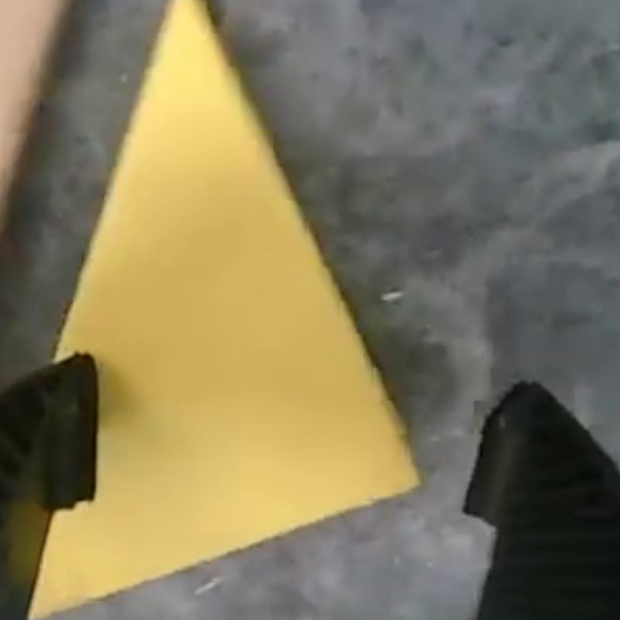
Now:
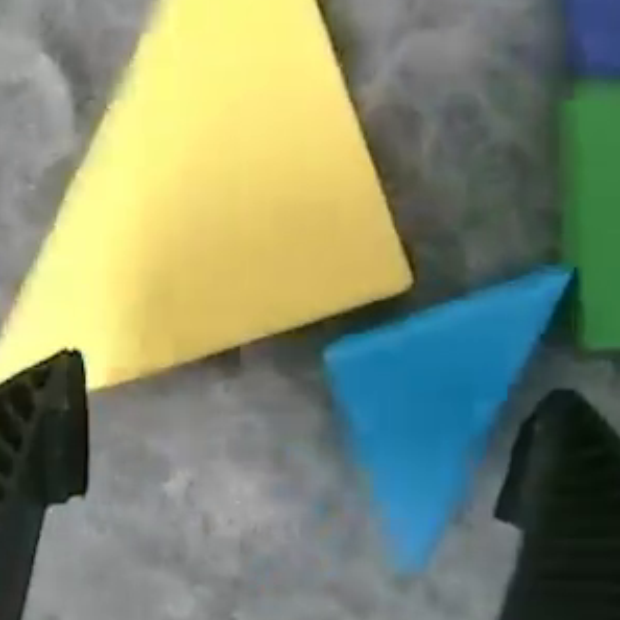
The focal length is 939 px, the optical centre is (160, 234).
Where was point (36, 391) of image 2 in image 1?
on the gripper
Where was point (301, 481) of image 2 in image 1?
out of view
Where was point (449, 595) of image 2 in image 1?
out of view
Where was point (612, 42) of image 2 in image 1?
out of view
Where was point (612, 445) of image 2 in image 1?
on the gripper
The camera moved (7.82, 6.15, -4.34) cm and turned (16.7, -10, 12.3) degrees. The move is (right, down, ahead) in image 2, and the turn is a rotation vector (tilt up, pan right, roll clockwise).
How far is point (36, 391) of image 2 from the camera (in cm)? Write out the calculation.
Match in image 1: it moves with the camera, so can't triangulate
Estimated depth ≈ 11.7 cm
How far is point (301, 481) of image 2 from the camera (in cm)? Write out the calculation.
Match in image 1: out of view, so can't triangulate
Estimated depth ≈ 14.3 cm
